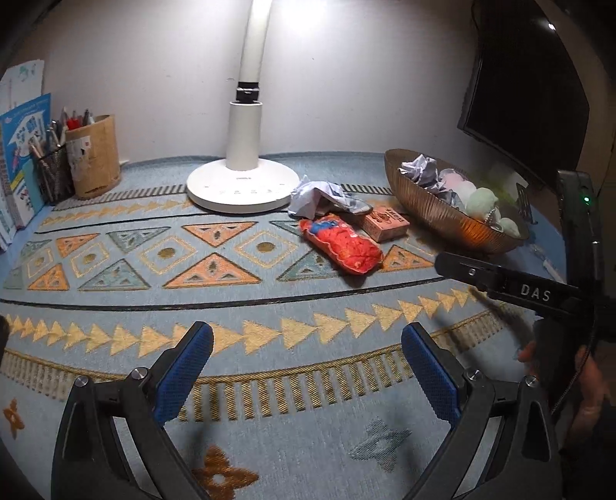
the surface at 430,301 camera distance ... 20.9 centimeters
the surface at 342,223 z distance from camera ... 24.3 centimeters
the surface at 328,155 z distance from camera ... 41.7 centimeters
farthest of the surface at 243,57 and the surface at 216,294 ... the surface at 243,57
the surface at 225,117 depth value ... 32.5 centimeters
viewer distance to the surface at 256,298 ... 18.4 centimeters
